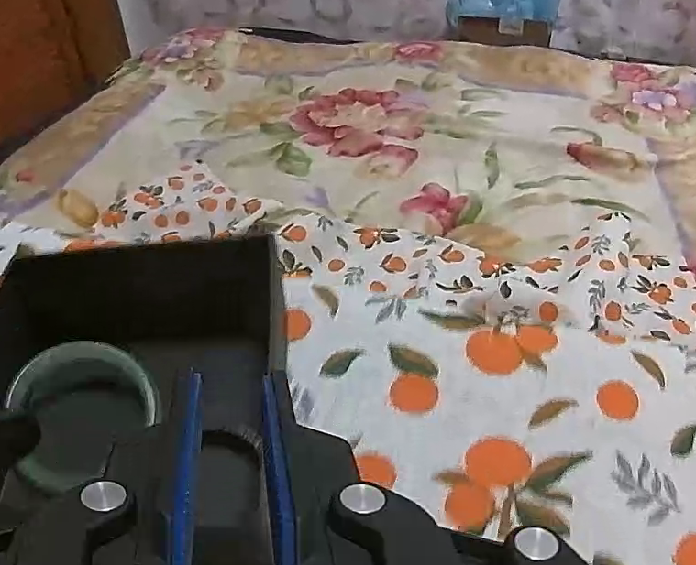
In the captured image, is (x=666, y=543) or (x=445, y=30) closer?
(x=666, y=543)

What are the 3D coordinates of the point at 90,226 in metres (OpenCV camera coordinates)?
(-0.389, -0.084, 0.793)

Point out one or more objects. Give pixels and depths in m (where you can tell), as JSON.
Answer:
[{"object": "dark bangle", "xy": [234, 439]}, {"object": "box", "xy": [142, 292], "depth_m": 0.246}]

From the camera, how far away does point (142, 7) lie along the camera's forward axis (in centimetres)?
200.6

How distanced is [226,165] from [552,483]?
0.82 metres

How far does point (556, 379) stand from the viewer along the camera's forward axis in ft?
0.79

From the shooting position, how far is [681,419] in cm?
21.8

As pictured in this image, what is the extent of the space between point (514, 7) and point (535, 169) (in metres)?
1.07

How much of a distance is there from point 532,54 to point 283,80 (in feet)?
1.88

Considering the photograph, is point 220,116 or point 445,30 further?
point 445,30

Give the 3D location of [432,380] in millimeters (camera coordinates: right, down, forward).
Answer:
(38, 43, 246)

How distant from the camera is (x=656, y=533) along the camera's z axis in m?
0.18

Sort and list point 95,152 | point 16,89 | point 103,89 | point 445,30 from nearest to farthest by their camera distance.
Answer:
point 95,152, point 16,89, point 103,89, point 445,30

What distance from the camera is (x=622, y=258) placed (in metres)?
0.58

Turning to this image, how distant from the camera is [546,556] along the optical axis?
0.234 feet

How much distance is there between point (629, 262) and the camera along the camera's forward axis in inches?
23.16

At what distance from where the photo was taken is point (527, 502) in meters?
0.20

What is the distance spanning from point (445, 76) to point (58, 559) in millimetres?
1206
